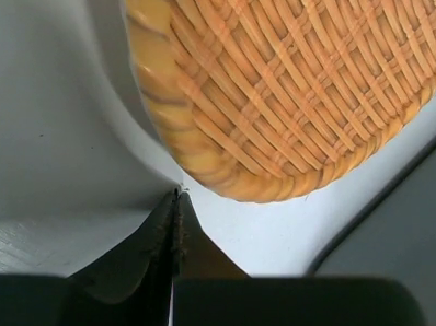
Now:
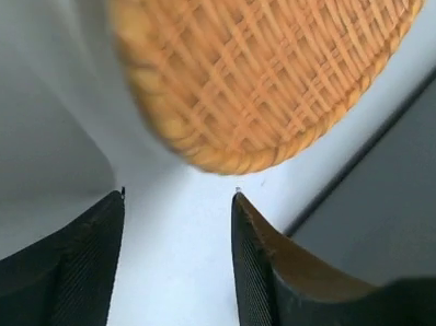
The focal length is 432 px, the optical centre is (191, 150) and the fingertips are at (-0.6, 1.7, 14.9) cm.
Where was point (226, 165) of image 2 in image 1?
[265, 193]
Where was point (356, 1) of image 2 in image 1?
[419, 6]
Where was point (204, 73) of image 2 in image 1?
[242, 97]
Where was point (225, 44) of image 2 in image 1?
[266, 63]
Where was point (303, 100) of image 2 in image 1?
[354, 116]
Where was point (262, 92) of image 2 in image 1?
[307, 111]
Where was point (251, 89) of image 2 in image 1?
[295, 109]
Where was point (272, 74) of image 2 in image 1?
[319, 91]
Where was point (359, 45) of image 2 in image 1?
[421, 54]
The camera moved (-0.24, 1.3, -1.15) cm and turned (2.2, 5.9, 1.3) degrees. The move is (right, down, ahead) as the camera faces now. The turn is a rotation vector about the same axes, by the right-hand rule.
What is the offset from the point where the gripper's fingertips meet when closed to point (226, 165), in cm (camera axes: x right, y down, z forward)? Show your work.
Match in image 1: (265, 193)
Lens distortion: small
With the camera's turn undone = (265, 193) rotated by (-2.2, -5.9, -1.3) degrees = (221, 208)
Disparity in y = 208 - 165 = 43 px
Pixels from centre = 208 - 150 = 58 px
Depth = (focal length × move down - pixels from centre × move ahead) / disparity = (432 × 1.3 - 58 × (-1.15)) / 43 = (561.6 - (-66.7)) / 43 = 628.3 / 43 = 14.6 cm
Right of the camera = (x - centre x) × depth / focal length = (226 - 191) × 14.6 / 432 = 1.2 cm
Down from the camera = (y - centre y) × depth / focal length = (165 - 150) × 14.6 / 432 = 0.5 cm
From the fingertips = (right, down, depth) - fingertips = (1.2, 0.5, 14.6) - (-0.6, 1.7, 14.9) = (1.8, -1.2, -0.3) cm
If I closed now, would that point be between the fingertips? maybe
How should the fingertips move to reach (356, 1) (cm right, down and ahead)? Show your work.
Match in image 1: (419, 6)
Lens distortion: small
With the camera's turn undone = (419, 6) rotated by (-2.2, -5.9, -1.3) degrees = (360, 26)
Disparity in y = 26 - 1 = 25 px
Pixels from centre = 26 - 150 = -124 px
Depth = (focal length × move down - pixels from centre × move ahead) / disparity = (432 × 1.3 - (-124) × (-1.15)) / 25 = (561.6 - 142.6) / 25 = 419 / 25 = 16.8 cm
Right of the camera = (x - centre x) × depth / focal length = (356 - 191) × 16.8 / 432 = 6.4 cm
Down from the camera = (y - centre y) × depth / focal length = (1 - 150) × 16.8 / 432 = -5.8 cm
From the fingertips = (right, down, depth) - fingertips = (6.4, -5.8, 16.8) - (-0.6, 1.7, 14.9) = (7.0, -7.5, 1.9) cm
If I closed now, would that point be between the fingertips? no
